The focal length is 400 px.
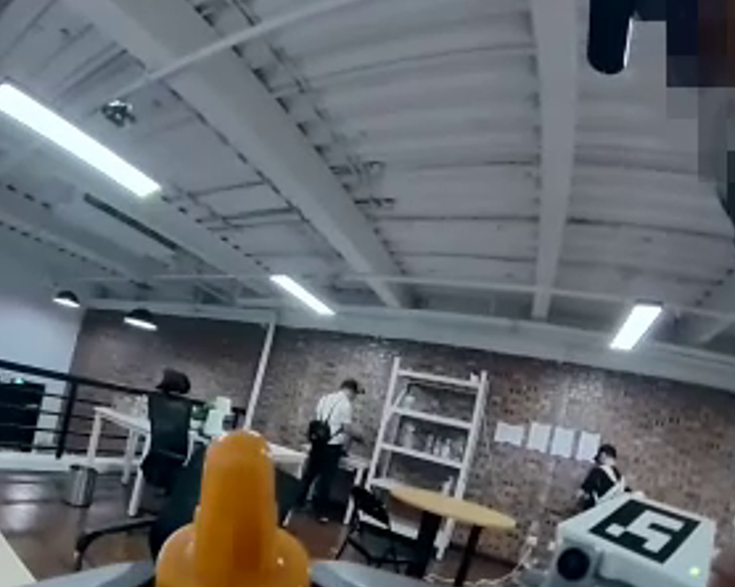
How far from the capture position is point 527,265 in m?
4.079

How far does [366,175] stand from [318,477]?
324.6 cm

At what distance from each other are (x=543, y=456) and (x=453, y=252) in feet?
7.691

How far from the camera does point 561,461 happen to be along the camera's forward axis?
13.775ft

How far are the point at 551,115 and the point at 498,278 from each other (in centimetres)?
270.8

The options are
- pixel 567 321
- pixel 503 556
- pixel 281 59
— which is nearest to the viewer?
pixel 281 59

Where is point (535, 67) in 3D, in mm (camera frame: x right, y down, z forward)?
(869, -1086, 1952)

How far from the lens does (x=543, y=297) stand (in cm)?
403.0

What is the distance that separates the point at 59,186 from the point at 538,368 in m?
5.579

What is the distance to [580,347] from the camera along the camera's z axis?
15.046ft

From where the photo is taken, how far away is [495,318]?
4.534 metres

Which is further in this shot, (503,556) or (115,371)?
(115,371)

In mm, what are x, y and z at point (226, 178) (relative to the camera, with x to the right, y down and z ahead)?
(-1139, -1014, 3243)

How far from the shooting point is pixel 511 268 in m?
4.193

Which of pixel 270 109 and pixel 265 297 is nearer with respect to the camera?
pixel 270 109

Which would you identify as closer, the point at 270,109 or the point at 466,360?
the point at 270,109

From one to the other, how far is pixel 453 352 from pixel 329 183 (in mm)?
2682

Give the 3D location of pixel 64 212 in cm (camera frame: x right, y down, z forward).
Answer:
(-309.6, -99.9, 341.2)

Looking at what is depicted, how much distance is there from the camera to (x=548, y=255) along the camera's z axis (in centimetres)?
317.2

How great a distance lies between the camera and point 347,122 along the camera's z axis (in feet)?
8.402

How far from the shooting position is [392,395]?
14.633 ft

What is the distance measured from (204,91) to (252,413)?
405.7 cm

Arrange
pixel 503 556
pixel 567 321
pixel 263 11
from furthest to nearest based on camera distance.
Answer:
pixel 567 321, pixel 503 556, pixel 263 11
